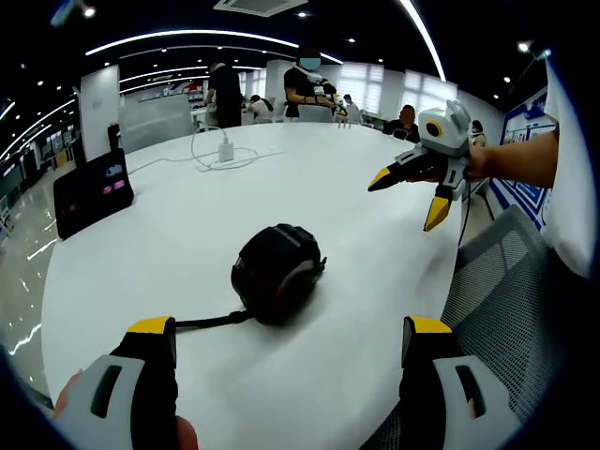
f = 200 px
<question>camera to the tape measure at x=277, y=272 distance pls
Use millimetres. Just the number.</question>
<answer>146</answer>
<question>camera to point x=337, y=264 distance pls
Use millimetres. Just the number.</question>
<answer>257</answer>
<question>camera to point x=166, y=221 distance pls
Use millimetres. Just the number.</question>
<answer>298</answer>
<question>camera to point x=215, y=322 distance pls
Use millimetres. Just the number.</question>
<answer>172</answer>
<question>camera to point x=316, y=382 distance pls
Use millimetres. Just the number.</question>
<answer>138</answer>
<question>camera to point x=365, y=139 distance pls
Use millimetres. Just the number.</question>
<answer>1084</answer>
